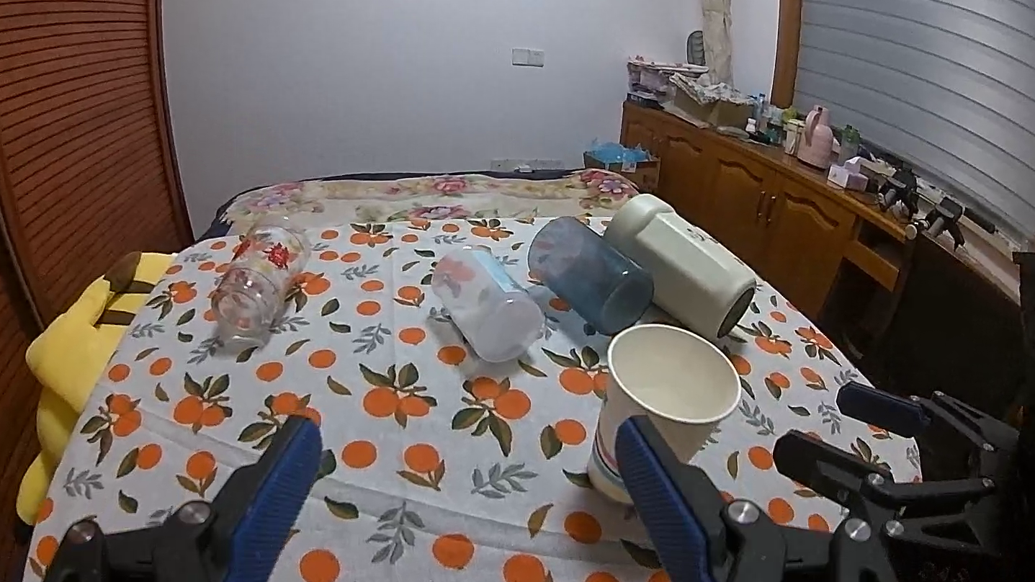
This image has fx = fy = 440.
**Question:** The arm sets a ruler down so it separates the frosted floral cup from the cream mug. Which side of the ruler is the cream mug on in the image, right or left?
[A] right
[B] left
**Answer:** A

**Question:** If a tool sweeps the frosted floral cup rightward in the camera image, does the frosted floral cup get closer to the cream mug?
[A] yes
[B] no
**Answer:** A

